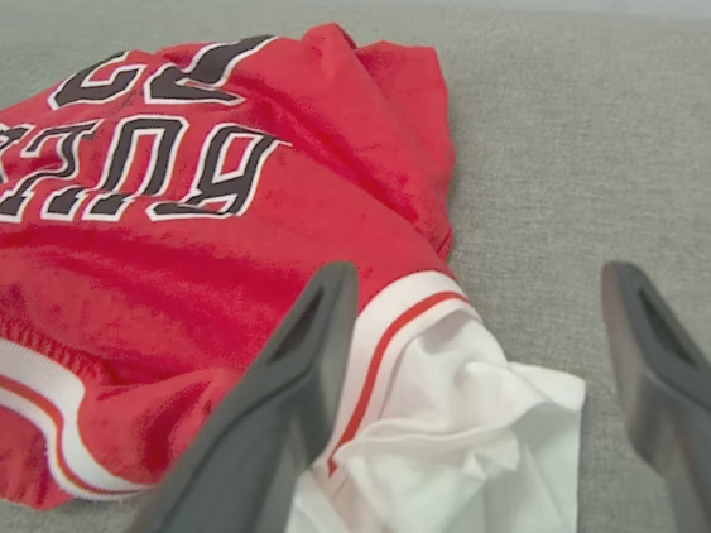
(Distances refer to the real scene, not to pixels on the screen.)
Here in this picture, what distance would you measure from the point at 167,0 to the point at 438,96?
0.919 ft

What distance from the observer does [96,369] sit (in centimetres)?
20.0

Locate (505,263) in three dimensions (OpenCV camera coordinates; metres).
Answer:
(0.058, -0.001, 0.233)

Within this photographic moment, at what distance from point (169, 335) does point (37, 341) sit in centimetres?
3.8

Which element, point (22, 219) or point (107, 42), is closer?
point (22, 219)

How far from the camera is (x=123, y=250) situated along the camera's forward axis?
0.212m

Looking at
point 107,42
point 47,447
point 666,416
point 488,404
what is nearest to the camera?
point 666,416

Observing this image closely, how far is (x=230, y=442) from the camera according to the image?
3.04 inches

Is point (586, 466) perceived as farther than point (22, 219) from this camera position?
No

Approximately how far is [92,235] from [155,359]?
0.046 metres

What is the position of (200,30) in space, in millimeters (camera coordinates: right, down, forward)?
(-97, -149, 407)

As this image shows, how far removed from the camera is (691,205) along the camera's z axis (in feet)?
0.770

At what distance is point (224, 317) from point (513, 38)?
25.0cm

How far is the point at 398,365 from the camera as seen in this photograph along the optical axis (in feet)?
0.584

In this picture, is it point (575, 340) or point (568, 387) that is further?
point (575, 340)

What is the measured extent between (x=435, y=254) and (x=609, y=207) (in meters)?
0.085

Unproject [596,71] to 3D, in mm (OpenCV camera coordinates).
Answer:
(128, -105, 311)

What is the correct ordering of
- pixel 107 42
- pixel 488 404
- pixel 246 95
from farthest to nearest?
pixel 107 42 → pixel 246 95 → pixel 488 404

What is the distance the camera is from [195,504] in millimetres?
70

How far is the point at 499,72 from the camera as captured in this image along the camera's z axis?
1.048 ft

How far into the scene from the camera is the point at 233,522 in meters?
0.070

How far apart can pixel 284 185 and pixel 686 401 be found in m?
0.169

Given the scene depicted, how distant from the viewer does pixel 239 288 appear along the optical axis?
0.207 m
